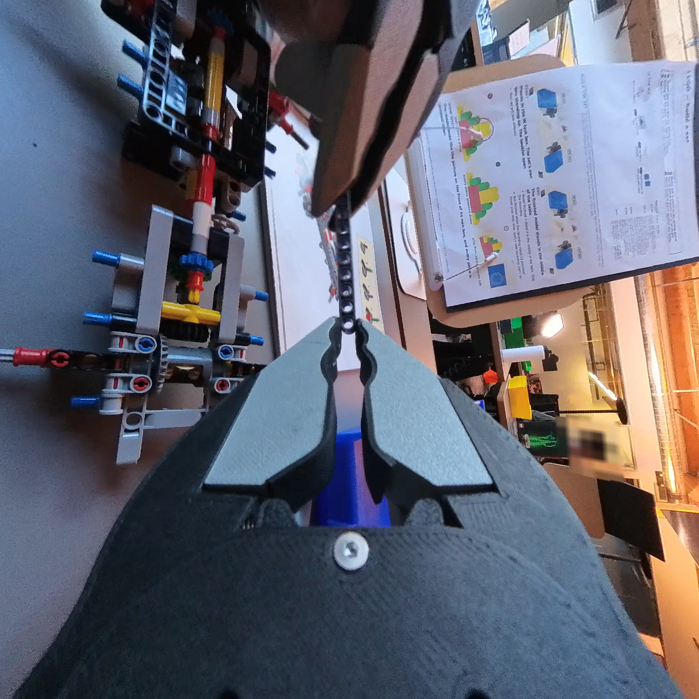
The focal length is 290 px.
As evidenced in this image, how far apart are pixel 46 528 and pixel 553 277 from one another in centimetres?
54.1

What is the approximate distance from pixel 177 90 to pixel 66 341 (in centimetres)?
12.2

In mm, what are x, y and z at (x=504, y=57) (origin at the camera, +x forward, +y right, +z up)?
(2003, 1058, 1993)

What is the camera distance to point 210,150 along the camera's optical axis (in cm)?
14.2

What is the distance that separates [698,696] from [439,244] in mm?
7622

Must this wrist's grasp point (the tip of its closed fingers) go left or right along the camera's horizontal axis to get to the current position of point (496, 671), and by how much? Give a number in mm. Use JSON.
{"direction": "right", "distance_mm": 20}

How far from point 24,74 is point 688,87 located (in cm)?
75.2

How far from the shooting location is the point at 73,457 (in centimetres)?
12.3

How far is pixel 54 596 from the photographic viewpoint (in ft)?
0.371

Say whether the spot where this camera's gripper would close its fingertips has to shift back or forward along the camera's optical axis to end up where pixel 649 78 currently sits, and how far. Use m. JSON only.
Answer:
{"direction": "forward", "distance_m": 0.261}

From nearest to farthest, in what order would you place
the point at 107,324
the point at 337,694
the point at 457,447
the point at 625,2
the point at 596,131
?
the point at 337,694 < the point at 457,447 < the point at 107,324 < the point at 596,131 < the point at 625,2

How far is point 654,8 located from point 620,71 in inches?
285.51

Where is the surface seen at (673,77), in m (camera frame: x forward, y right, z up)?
(0.422, 0.467, 0.391)

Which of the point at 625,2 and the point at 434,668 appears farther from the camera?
the point at 625,2

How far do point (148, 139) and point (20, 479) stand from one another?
0.504 feet

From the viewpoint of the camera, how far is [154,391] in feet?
0.406

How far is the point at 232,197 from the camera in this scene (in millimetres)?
158

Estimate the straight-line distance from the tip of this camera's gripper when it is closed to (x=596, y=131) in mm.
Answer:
511

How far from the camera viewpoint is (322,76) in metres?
0.132

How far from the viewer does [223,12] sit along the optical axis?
0.495ft

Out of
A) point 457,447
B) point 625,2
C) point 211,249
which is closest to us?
point 457,447

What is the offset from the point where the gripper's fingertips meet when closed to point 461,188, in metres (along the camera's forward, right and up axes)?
(0.254, 0.156, 0.209)

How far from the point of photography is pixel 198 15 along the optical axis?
0.475 ft

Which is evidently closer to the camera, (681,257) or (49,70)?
(49,70)

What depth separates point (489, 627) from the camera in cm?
4.2

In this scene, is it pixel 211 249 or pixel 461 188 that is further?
pixel 461 188

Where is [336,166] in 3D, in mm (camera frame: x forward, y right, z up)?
(136, -6, 85)
